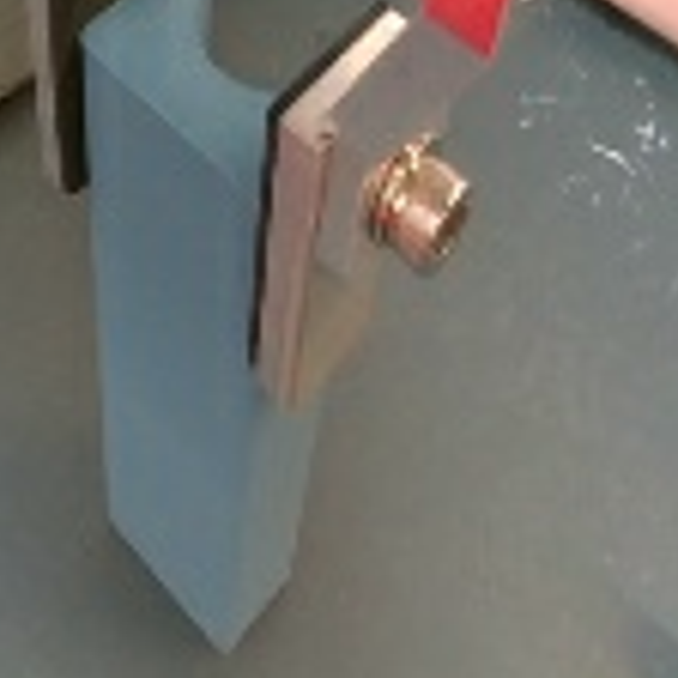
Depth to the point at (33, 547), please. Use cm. 20 centimetres
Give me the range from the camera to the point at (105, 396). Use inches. 7 inches
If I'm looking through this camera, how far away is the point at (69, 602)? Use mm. 198 millimetres
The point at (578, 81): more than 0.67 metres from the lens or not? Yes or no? No
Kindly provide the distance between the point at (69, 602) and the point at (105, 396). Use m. 0.04 metres
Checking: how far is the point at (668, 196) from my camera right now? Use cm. 29 centimetres
